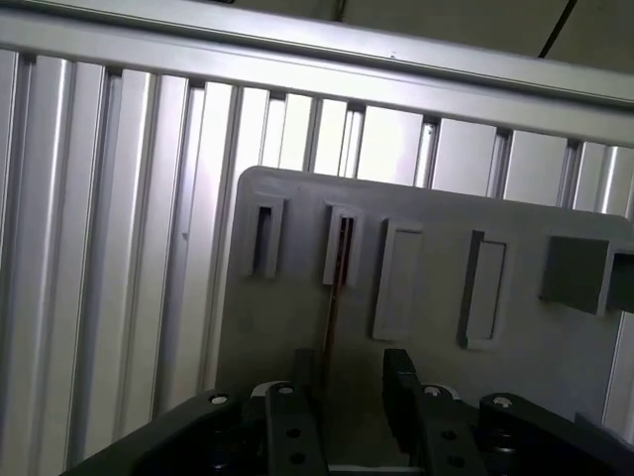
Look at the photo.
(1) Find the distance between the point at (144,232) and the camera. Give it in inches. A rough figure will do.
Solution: ~8 in
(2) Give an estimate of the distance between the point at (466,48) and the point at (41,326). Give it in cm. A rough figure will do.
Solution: ~25 cm
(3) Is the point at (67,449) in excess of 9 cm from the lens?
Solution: Yes
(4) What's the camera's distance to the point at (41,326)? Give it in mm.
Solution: ~192 mm
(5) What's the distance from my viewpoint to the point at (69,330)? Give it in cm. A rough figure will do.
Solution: ~19 cm
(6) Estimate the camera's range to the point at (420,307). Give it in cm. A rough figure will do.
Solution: ~20 cm
